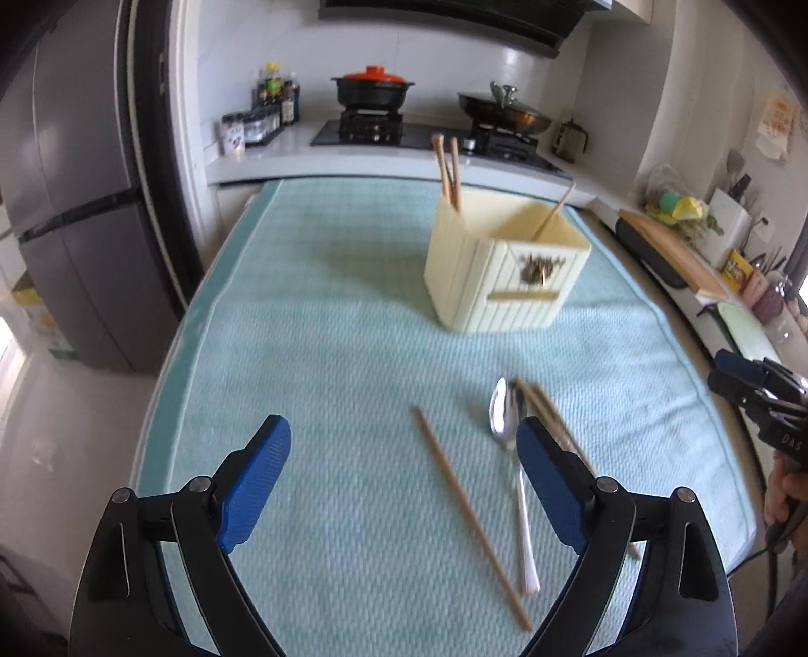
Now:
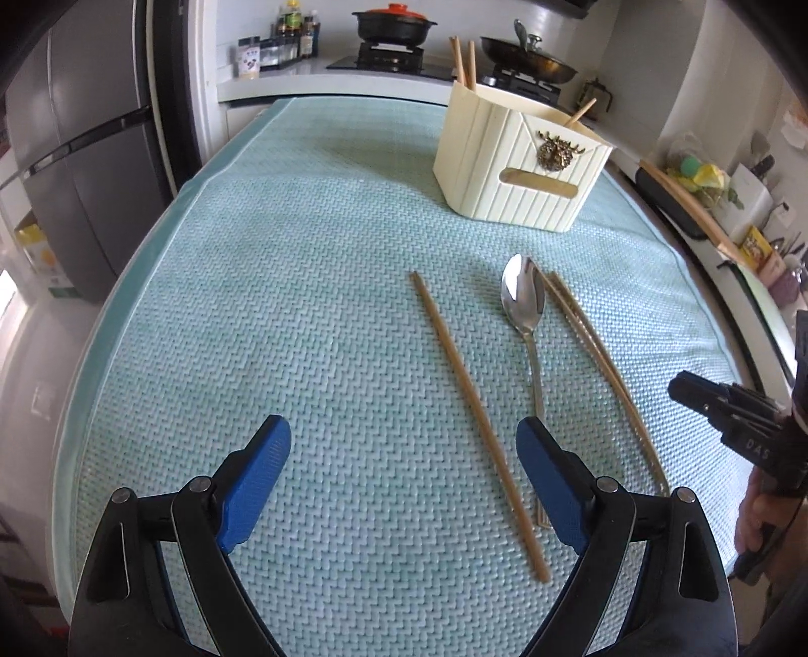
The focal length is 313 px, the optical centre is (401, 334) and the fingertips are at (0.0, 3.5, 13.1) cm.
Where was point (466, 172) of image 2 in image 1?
[456, 295]
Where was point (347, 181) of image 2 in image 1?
[347, 304]
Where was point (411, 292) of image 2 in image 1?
[415, 426]
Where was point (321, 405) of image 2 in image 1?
[356, 529]
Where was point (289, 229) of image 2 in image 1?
[302, 365]
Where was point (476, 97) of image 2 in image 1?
[463, 229]
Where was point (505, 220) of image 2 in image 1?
[492, 330]
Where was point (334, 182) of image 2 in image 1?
[335, 307]
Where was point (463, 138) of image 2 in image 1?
[452, 262]
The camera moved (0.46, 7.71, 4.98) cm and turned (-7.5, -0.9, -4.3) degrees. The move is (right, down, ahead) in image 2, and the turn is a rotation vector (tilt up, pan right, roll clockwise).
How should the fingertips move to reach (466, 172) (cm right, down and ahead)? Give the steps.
Same point in image 1: (456, 295)
Lens distortion: too large to triangulate
Depth ≈ 26.2 cm
Right of the camera ≈ 6.1 cm
Down from the camera ≈ -15.3 cm
From the fingertips = (right, down, depth) − fingertips = (6.1, -15.3, 26.2) − (0.0, 3.5, 13.1) = (6.1, -18.8, 13.1) cm
Would closing now pinch that exact spot? no
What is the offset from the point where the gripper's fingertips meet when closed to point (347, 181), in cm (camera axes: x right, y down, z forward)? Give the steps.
Same point in image 1: (347, 304)
Lens distortion: too large to triangulate
Depth ≈ 29.8 cm
Right of the camera ≈ -5.7 cm
Down from the camera ≈ -16.2 cm
From the fingertips = (right, down, depth) − fingertips = (-5.7, -16.2, 29.8) − (0.0, 3.5, 13.1) = (-5.7, -19.7, 16.7) cm
Would closing now pinch that exact spot? no
